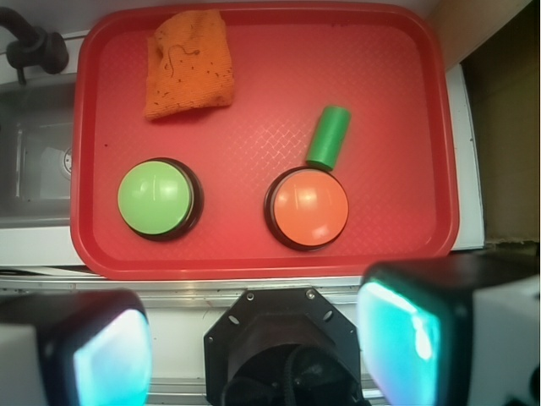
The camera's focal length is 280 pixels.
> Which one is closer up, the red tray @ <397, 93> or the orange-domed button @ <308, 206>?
the orange-domed button
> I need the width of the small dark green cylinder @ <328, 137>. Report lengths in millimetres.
30 mm
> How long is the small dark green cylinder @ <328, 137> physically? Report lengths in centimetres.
6.5 cm
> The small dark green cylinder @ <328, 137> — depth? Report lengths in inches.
10.9 in
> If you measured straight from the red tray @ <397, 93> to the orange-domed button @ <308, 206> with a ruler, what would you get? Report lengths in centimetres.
17.6 cm
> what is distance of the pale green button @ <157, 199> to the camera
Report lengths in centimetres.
26.7 cm
